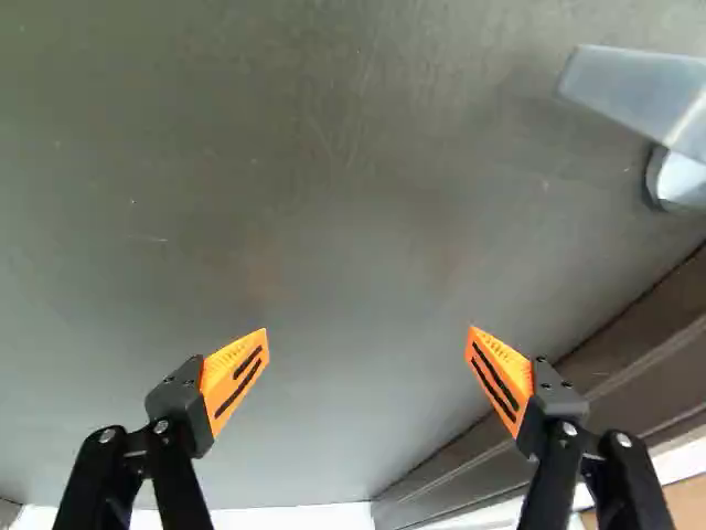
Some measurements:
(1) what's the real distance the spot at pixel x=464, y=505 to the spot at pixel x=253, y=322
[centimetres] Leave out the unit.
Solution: 42.1
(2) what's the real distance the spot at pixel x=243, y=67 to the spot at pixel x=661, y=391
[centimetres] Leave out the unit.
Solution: 31.5
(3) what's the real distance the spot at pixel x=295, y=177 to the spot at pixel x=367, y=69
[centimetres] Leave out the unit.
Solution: 5.3
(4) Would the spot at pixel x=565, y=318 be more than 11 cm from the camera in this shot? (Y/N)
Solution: Y
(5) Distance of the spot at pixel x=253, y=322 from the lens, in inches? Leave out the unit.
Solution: 7.4
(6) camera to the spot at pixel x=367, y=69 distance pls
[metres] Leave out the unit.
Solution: 0.098
